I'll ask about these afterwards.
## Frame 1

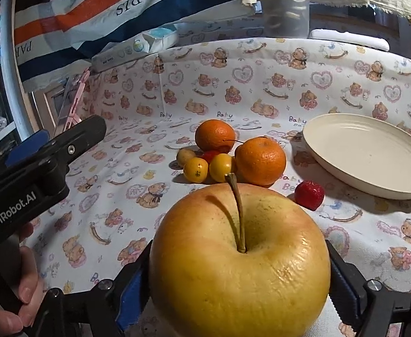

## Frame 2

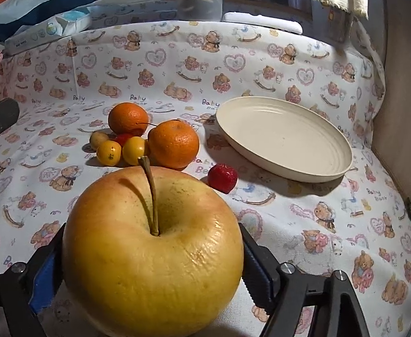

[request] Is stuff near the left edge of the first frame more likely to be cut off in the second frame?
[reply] Yes
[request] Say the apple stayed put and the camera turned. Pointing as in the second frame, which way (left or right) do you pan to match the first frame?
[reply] Left
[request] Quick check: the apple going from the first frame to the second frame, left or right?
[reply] Left
